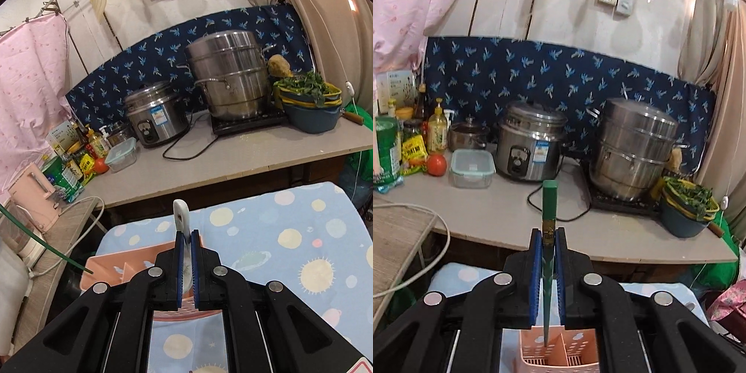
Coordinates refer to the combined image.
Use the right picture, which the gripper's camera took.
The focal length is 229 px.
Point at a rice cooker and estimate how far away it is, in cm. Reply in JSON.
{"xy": [531, 146], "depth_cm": 74.4}
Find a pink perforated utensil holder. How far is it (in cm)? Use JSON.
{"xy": [558, 358], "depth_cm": 26.8}
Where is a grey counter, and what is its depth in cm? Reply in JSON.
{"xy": [510, 216], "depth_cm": 63.3}
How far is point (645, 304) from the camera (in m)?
0.066
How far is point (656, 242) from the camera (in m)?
0.647
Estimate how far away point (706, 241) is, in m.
0.699
